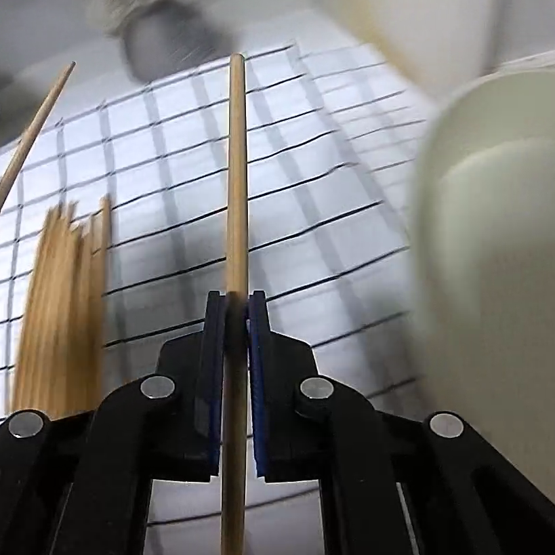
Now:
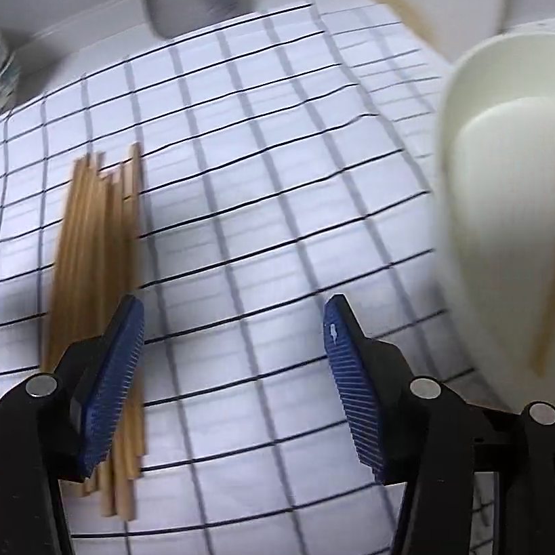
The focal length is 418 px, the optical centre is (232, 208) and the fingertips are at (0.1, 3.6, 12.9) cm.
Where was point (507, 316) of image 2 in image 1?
[485, 380]
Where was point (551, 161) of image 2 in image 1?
[535, 209]
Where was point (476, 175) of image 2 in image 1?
[456, 228]
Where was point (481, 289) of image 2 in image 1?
[458, 352]
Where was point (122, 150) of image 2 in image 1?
[94, 200]
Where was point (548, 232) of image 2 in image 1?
[530, 285]
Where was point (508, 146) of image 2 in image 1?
[492, 195]
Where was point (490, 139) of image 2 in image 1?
[472, 188]
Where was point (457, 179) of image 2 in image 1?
[437, 233]
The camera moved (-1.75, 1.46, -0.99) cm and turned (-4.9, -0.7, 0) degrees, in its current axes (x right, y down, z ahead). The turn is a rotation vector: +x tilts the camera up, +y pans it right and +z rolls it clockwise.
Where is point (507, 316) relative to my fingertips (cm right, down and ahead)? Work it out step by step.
Same point in image 1: (485, 380)
Lens distortion: too large to triangulate
Estimated depth: about 18.4 cm
Right of the camera: about 14.8 cm
Down from the camera: about 5.8 cm
Offset = (right, down, depth) - fingertips = (14.8, 5.8, 18.4) - (0.1, 3.6, 12.9) = (14.7, 2.2, 5.5) cm
Between the fingers? no
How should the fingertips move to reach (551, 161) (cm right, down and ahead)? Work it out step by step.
Same point in image 1: (535, 209)
Lens distortion: too large to triangulate
Estimated depth: about 22.6 cm
Right of the camera: about 22.1 cm
Down from the camera: about -3.3 cm
Offset = (right, down, depth) - fingertips = (22.1, -3.3, 22.6) - (0.1, 3.6, 12.9) = (22.0, -6.9, 9.7) cm
Between the fingers? no
